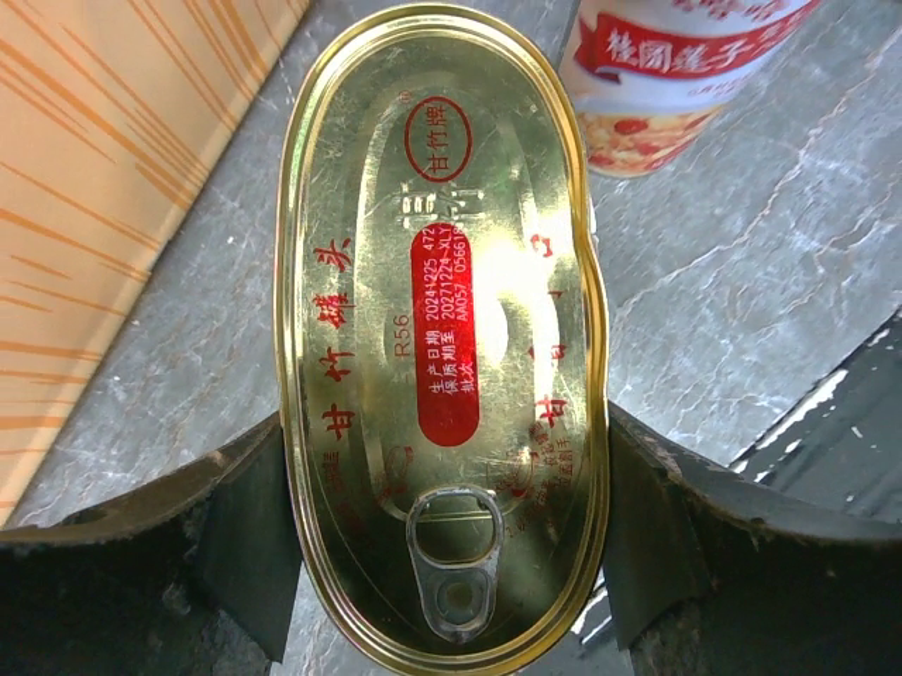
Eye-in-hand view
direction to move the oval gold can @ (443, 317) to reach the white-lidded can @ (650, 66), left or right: right
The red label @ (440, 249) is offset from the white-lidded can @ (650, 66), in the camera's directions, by 5.8cm left, 5.8cm down and 3.6cm back.
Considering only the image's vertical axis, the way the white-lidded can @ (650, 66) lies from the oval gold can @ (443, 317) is up.
